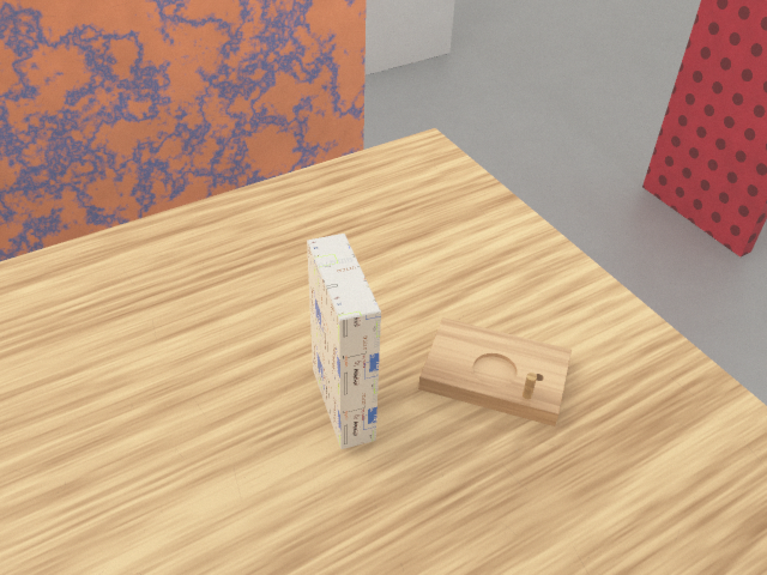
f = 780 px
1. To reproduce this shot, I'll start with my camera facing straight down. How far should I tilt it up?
47°
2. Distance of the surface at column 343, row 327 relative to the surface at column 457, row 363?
159 millimeters
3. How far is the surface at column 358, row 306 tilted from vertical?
90°
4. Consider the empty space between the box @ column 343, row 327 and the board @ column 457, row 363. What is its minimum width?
47 millimeters
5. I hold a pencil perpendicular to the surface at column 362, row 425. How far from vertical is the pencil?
90°
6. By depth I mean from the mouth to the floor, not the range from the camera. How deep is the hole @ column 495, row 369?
4 millimeters
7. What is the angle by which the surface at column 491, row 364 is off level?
0°
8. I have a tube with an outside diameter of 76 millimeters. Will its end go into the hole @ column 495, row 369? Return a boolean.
False
